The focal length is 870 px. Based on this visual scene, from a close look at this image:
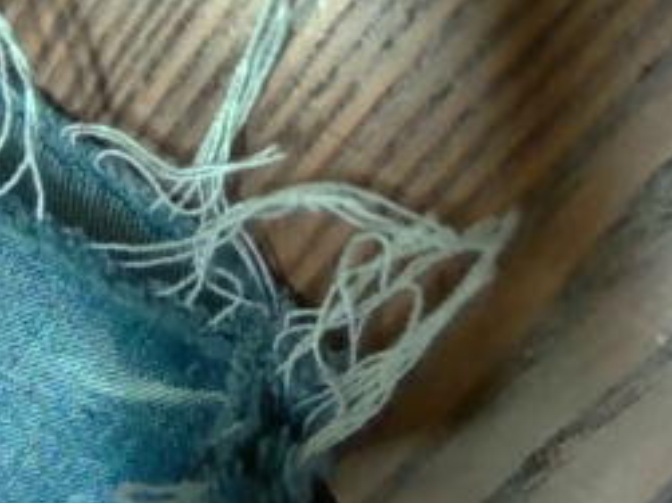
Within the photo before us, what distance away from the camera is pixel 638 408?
0.090 m

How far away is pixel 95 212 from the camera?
8.9 cm

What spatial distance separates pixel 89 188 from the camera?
0.089 meters

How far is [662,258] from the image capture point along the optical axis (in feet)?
0.274

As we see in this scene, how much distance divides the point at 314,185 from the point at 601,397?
35mm

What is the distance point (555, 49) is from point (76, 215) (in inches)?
1.98

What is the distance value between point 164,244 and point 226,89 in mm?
18

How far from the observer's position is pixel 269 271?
89 mm

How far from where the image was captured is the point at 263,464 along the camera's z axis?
8.7cm

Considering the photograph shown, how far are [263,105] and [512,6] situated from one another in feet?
0.081

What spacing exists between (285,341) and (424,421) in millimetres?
17

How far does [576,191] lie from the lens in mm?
82

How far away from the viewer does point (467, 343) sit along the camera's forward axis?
0.293ft

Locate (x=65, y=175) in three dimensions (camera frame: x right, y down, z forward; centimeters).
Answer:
(-2.8, -0.8, 8.8)

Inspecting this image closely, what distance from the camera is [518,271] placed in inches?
3.38

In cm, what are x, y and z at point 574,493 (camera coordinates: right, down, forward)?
(2.4, 2.5, 9.5)

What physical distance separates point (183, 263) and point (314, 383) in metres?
0.018

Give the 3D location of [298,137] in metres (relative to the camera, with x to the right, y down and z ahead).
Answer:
(-0.004, -0.011, 0.084)
